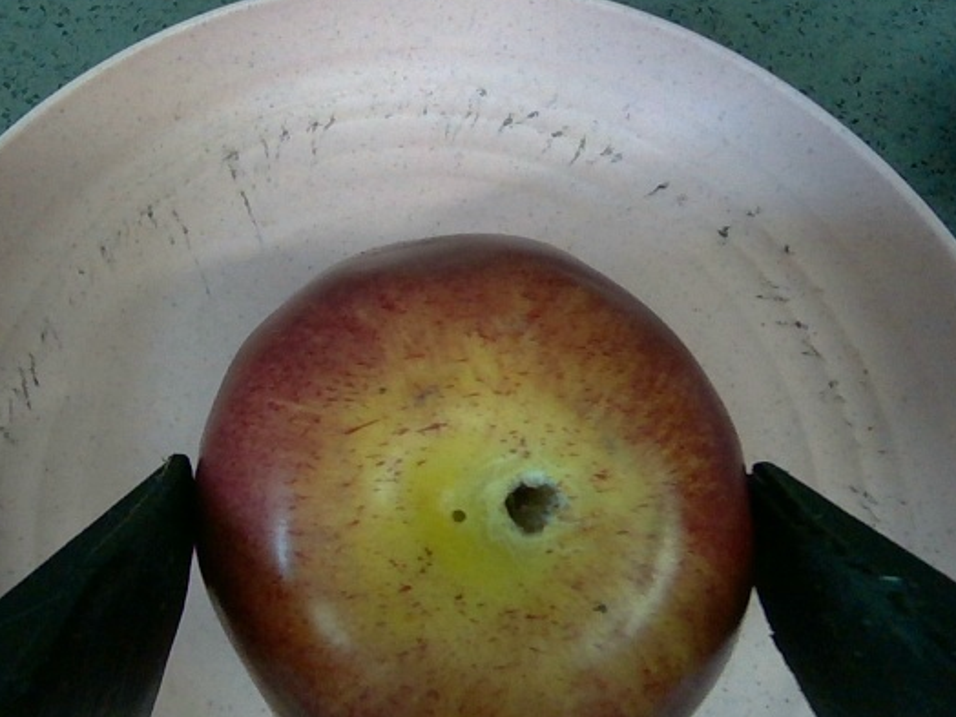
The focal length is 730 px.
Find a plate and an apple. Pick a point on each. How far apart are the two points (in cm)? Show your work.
Plate: at (50, 332), depth ~ 15.5 cm
Apple: at (475, 542), depth ~ 7.7 cm
Gap in the image plane ~ 8.5 cm
Depth gap = 15.5 - 7.7 = 7.8 cm
Distance = sqrt(gap in the image plane**2 + depth gap**2) = sqrt(8.5**2 + 7.8**2) = 11.5 cm
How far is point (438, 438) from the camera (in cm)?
8.0
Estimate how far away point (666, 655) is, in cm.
7.7
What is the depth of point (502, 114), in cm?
17.7
